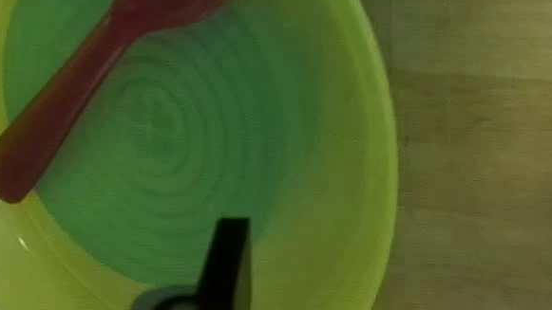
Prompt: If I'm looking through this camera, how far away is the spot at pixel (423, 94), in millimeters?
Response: ~216 mm

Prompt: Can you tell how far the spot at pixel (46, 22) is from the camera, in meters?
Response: ~0.249 m

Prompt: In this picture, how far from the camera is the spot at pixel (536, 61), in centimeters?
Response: ~19.3 cm

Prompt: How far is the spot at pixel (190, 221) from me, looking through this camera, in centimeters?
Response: ~23.6 cm

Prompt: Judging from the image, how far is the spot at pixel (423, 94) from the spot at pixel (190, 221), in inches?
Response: ~3.4 in

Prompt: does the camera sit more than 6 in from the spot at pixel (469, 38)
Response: yep

